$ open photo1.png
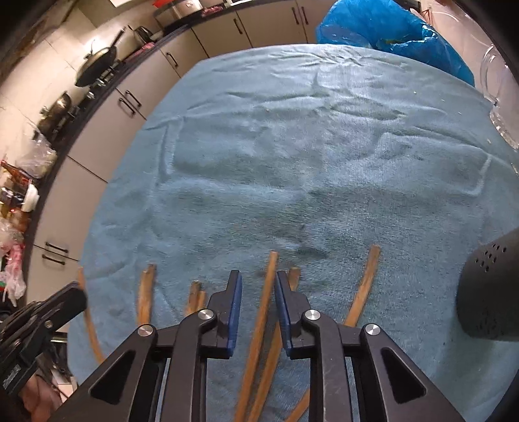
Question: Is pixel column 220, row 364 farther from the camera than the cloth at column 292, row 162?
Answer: no

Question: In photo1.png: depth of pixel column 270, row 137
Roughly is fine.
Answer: roughly 18 cm

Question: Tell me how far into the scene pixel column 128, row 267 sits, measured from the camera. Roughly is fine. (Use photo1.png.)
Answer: roughly 18 cm

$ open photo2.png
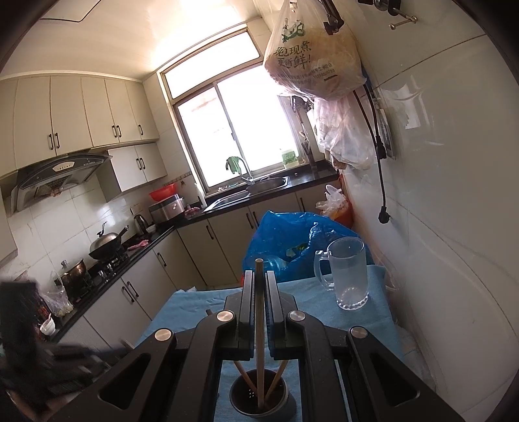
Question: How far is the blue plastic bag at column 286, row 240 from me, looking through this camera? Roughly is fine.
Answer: roughly 83 cm

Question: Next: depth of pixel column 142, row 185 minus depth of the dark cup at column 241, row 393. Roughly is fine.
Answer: roughly 166 cm

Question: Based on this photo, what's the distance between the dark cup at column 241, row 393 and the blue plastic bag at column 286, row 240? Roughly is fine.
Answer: roughly 65 cm

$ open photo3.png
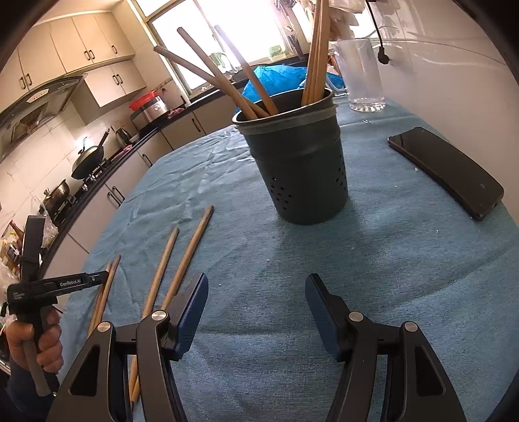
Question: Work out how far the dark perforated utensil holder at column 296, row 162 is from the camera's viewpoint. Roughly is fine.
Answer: roughly 13 cm

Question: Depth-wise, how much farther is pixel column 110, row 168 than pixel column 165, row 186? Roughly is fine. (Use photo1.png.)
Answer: roughly 53 cm

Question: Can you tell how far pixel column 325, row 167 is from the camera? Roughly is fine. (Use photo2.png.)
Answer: roughly 157 cm

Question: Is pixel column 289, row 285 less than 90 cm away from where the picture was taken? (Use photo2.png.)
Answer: yes

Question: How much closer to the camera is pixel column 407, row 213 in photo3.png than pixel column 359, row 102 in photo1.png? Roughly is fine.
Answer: 3 cm

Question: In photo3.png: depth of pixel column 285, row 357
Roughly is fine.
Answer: roughly 11 cm

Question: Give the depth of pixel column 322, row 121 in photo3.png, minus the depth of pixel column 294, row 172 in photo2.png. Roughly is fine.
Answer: -173 cm

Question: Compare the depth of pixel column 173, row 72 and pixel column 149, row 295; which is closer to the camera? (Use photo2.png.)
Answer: pixel column 149, row 295

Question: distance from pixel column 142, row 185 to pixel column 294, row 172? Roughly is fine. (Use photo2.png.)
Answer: roughly 159 cm

